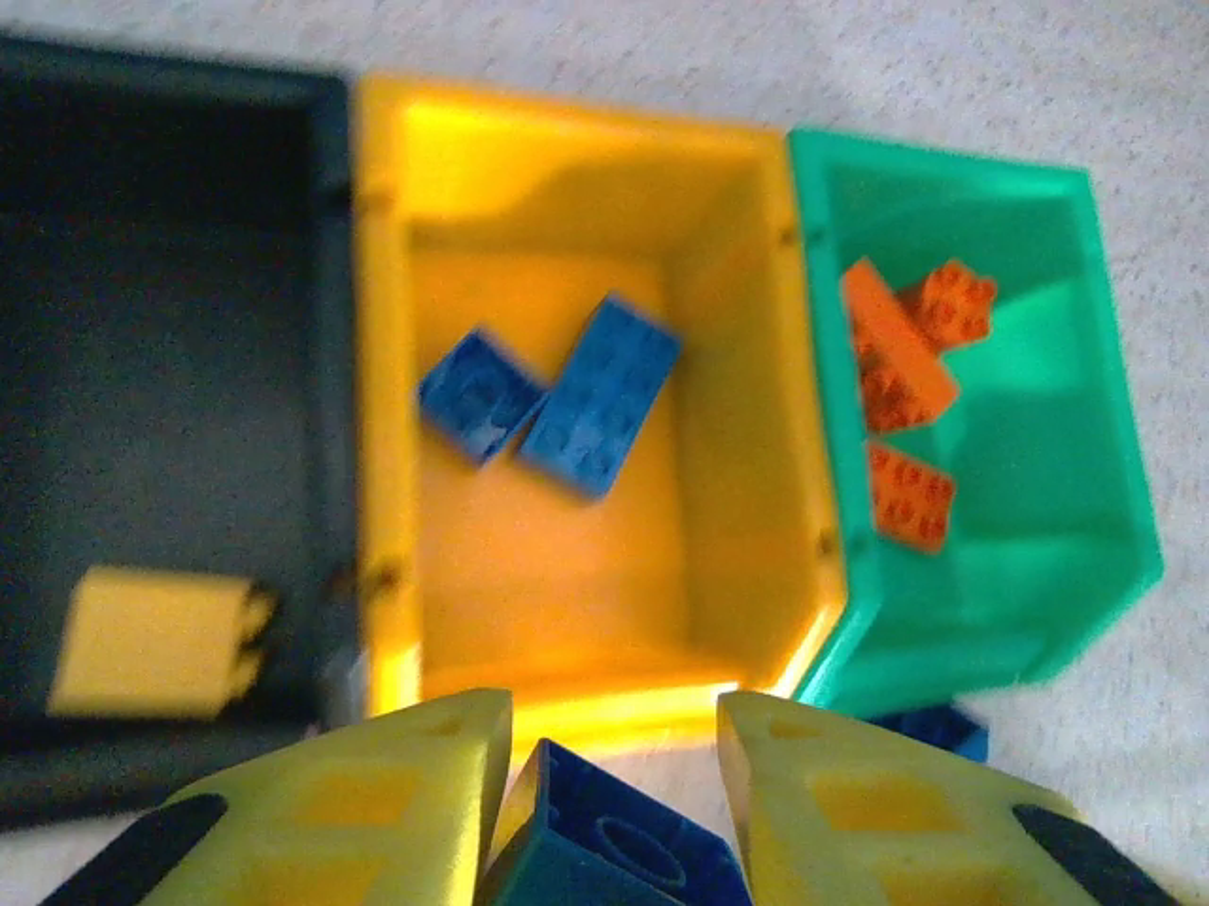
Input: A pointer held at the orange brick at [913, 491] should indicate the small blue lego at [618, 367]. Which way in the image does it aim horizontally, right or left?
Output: Left.
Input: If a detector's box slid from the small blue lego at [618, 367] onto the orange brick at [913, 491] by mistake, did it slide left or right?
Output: Right.
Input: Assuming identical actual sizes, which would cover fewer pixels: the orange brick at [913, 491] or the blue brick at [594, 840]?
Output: The orange brick.
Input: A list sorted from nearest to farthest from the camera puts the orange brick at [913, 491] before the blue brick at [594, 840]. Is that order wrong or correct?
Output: Wrong.
